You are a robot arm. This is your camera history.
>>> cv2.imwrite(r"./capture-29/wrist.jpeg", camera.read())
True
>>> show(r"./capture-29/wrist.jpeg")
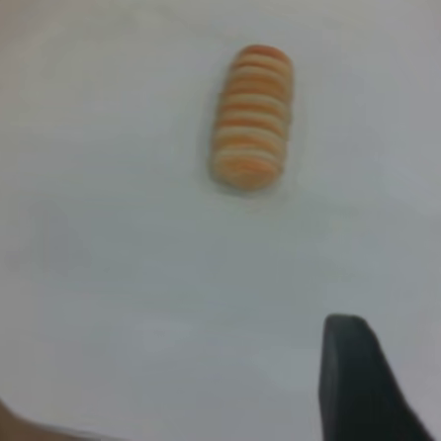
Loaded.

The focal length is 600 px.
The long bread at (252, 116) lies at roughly 19.3 inches from the camera.
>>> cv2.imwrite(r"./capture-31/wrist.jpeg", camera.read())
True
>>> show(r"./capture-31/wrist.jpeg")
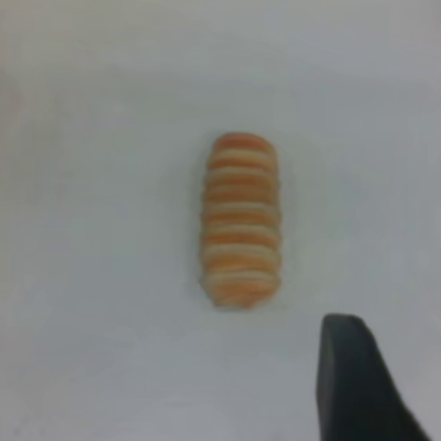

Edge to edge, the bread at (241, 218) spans 2.4 inches.
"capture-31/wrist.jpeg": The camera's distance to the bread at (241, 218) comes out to 18.2 inches.
